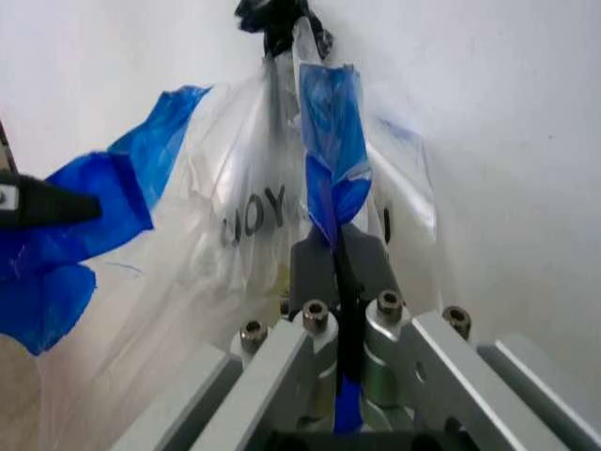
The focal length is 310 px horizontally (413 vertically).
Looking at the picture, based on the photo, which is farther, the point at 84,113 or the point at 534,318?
the point at 84,113

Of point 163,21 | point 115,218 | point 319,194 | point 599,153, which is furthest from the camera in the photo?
point 163,21

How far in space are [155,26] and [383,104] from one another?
343mm

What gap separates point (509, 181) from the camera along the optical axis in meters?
0.299

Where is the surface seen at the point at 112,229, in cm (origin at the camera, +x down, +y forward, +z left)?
(0.1, 18.7, 11.4)

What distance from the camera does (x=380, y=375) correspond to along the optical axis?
0.296 ft

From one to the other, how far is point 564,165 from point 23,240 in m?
0.413

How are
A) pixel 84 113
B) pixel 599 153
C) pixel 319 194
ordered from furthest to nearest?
pixel 84 113 → pixel 599 153 → pixel 319 194

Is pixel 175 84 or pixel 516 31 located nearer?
pixel 516 31

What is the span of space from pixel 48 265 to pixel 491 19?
371mm

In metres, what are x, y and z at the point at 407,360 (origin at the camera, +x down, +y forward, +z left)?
(0.027, 0.082, -0.030)

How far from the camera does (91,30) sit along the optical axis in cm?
50.2

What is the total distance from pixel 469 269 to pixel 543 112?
13.2 cm

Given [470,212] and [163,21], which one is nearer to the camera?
[470,212]

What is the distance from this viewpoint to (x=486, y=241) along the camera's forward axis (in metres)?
0.320

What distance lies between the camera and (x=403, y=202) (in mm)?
279

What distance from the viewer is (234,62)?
1.313ft

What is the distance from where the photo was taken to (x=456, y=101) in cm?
30.2

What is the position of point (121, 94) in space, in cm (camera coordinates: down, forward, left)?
(-16.7, 50.8, 29.6)

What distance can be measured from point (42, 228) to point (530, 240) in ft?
1.306

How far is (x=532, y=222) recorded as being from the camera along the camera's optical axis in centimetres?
29.9

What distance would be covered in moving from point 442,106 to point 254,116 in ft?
0.658

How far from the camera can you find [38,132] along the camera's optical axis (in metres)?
0.649
